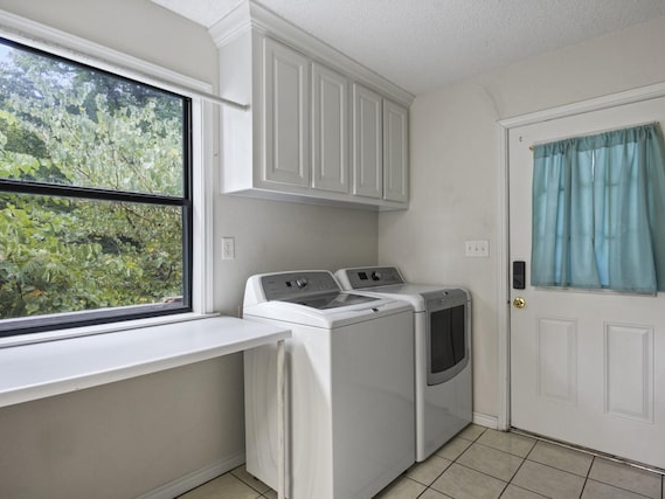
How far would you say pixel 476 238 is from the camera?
8.71 ft

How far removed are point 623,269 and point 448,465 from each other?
147 centimetres

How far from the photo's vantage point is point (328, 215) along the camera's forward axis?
2.80 m

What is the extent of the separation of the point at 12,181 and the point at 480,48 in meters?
2.50

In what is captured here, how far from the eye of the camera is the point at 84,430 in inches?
63.8

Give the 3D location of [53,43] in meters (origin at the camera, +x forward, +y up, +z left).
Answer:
(1.34, 0.73, 0.99)

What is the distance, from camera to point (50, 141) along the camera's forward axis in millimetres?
1639

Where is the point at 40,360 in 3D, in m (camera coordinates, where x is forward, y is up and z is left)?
(1.28, -0.38, 0.99)

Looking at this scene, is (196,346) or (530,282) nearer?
(196,346)

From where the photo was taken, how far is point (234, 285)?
221cm

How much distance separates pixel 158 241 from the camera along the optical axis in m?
2.01

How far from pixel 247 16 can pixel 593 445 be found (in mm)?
3067

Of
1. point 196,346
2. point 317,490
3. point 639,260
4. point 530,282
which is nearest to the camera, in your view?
point 196,346

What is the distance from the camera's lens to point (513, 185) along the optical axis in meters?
2.52

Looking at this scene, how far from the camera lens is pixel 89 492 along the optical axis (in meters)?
1.63

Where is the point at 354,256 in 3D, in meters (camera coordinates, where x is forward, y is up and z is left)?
(3.01, -0.06, -0.18)

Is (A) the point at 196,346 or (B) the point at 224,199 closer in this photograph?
(A) the point at 196,346

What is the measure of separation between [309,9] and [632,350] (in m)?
2.53

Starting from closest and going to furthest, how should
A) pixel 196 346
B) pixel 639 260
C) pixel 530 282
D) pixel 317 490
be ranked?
pixel 196 346, pixel 317 490, pixel 639 260, pixel 530 282

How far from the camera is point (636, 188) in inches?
80.1

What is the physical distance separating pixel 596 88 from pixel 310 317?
83.3 inches

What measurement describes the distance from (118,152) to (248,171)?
2.08 ft

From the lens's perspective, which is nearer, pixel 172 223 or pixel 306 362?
pixel 306 362
